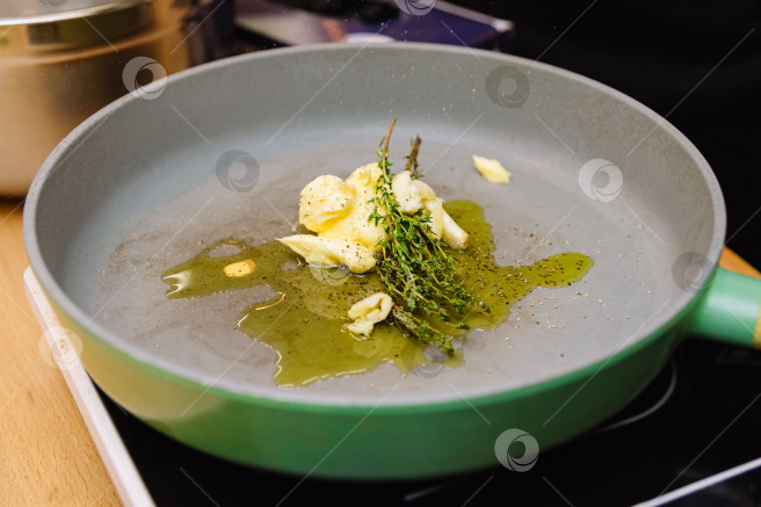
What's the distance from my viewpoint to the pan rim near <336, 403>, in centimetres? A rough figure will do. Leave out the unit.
42
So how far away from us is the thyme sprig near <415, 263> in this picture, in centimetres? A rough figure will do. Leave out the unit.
52
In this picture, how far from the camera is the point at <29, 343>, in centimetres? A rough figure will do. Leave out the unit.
56
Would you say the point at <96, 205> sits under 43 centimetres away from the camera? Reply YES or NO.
NO.
